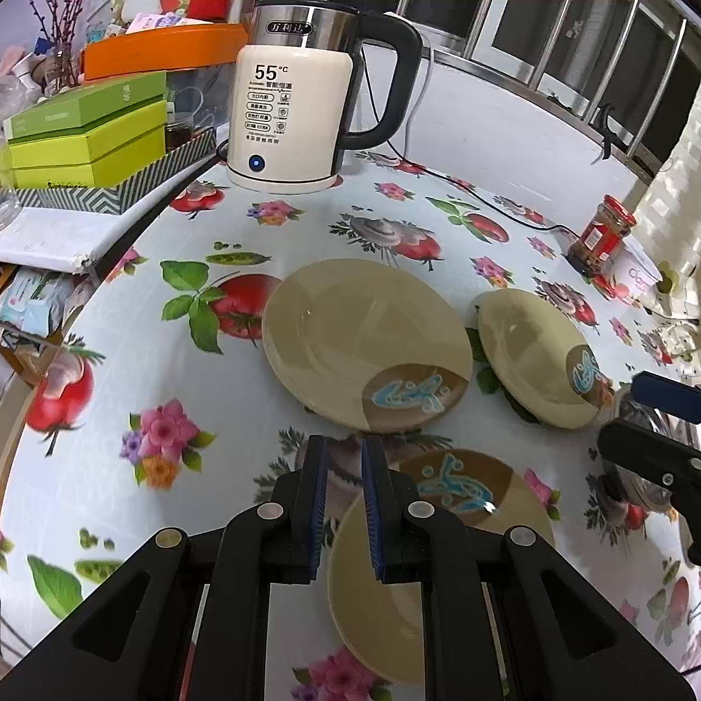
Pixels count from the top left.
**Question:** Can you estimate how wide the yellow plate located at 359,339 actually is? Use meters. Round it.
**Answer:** Approx. 0.15 meters.

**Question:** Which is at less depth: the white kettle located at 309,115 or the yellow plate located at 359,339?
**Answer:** The yellow plate.

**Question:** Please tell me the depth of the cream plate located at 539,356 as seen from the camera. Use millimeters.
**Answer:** Approx. 266 millimeters.

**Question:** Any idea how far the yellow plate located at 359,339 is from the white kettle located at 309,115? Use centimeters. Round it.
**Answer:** Approx. 25 centimeters.

